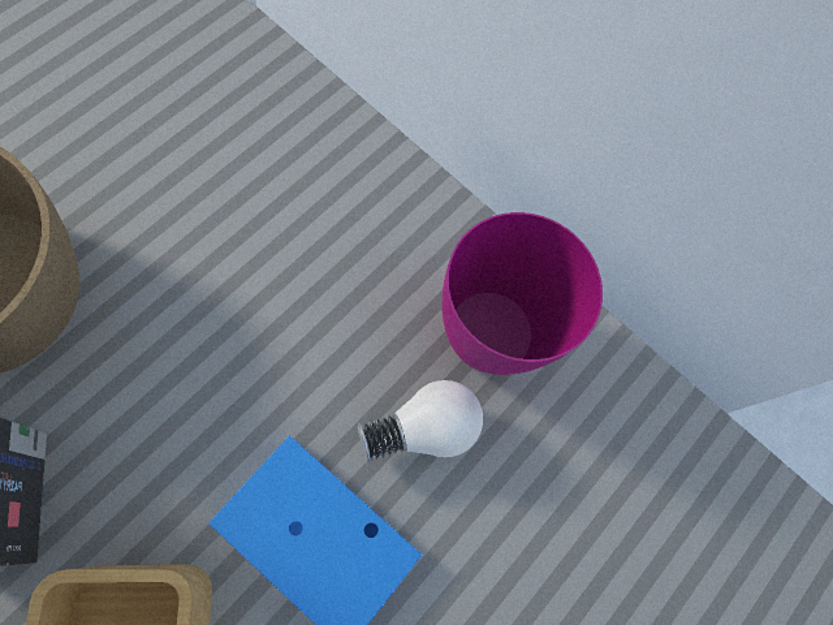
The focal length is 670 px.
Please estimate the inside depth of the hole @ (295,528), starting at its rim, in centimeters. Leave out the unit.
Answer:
0.4
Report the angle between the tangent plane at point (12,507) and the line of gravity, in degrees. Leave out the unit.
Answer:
0
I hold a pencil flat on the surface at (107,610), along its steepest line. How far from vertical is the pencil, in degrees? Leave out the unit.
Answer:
90
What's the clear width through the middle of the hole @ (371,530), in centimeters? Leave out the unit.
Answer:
0.9
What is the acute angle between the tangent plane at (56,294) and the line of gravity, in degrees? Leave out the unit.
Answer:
7
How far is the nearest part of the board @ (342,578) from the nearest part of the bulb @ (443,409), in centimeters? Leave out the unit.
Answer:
2.1
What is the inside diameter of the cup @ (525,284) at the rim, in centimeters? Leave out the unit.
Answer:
9.2
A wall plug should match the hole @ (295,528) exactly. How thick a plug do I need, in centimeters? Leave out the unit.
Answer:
0.9
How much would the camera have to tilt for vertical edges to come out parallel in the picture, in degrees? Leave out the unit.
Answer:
71
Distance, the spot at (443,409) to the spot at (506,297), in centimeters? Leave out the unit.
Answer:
11.9
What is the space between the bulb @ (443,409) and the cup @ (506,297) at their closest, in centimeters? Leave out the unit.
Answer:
1.4
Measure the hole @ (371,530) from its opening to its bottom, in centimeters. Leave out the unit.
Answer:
1.1
